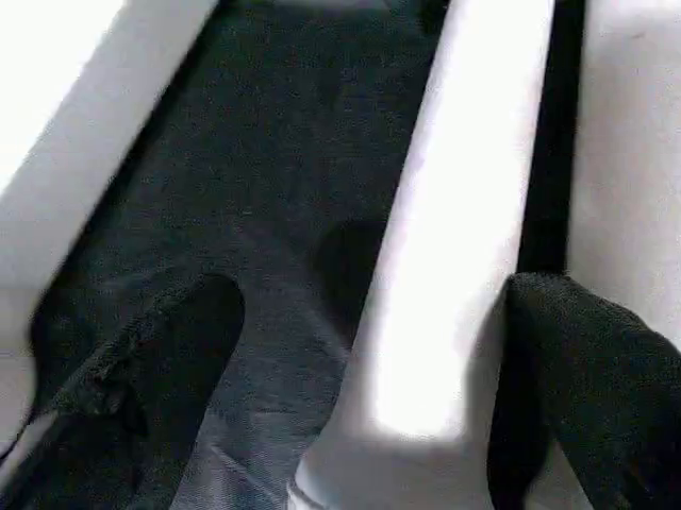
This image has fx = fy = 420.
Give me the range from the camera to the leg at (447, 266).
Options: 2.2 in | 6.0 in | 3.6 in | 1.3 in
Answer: 3.6 in
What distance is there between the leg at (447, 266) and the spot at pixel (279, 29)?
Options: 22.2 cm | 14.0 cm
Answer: 14.0 cm
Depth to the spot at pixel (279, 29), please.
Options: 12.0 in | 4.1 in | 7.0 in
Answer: 7.0 in
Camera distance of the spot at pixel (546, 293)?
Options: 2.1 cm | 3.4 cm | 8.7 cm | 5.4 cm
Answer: 8.7 cm
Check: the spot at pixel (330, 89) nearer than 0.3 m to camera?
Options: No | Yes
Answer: Yes
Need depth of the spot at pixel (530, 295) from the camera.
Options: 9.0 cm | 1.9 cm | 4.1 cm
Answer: 9.0 cm
